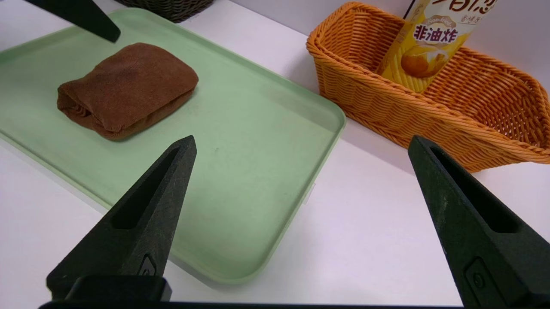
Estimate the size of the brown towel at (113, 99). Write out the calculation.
Physical size ≈ 12.5 cm
Opposite edges: (77, 122), (180, 60)
Size in pixels = √((180 − 77)² + (122 − 60)²) = 120 px
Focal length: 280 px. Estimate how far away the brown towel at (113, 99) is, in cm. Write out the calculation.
Distance from the camera = focal length × physical size / size in pixels = 280 × 12.5 / 120 = 29.2 cm
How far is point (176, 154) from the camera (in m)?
0.10
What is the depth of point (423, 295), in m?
0.25
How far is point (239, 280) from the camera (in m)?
0.22
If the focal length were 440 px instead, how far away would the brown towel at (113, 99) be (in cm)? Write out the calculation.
Distance from the camera = focal length × physical size / size in pixels = 440 × 12.5 / 120 = 45.8 cm
